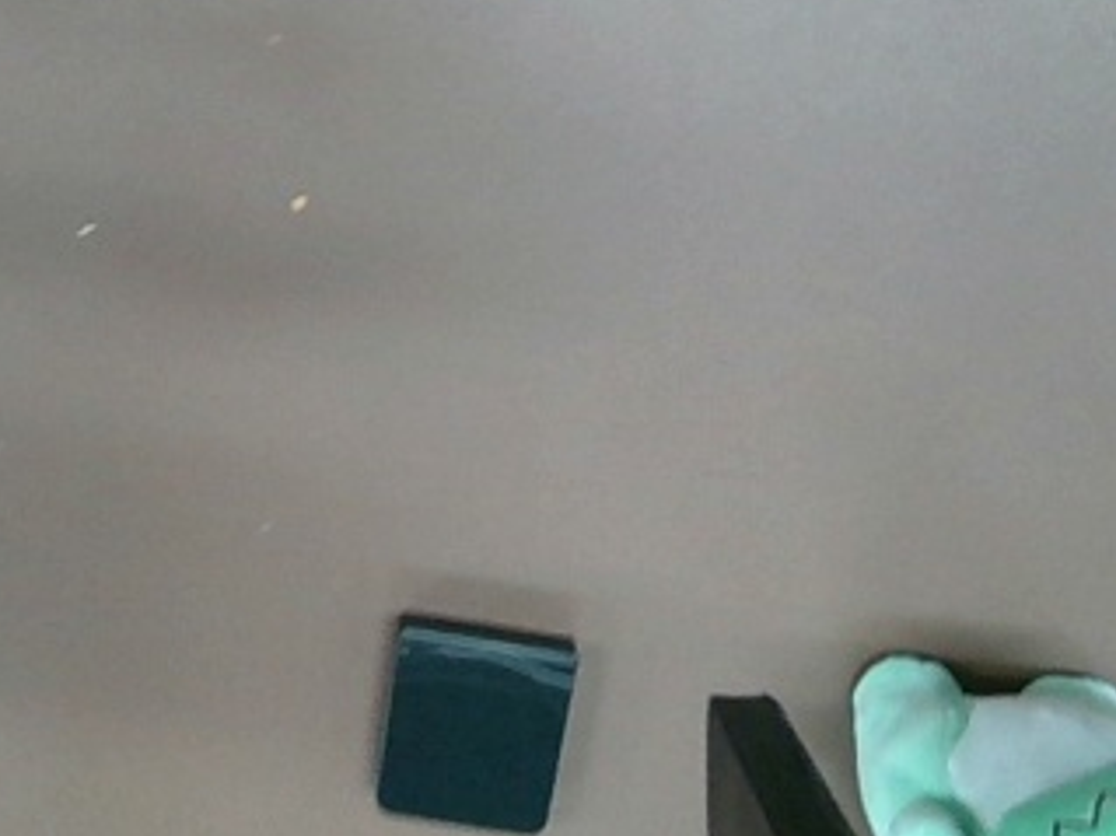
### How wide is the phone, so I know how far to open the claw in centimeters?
Roughly 7 centimeters.

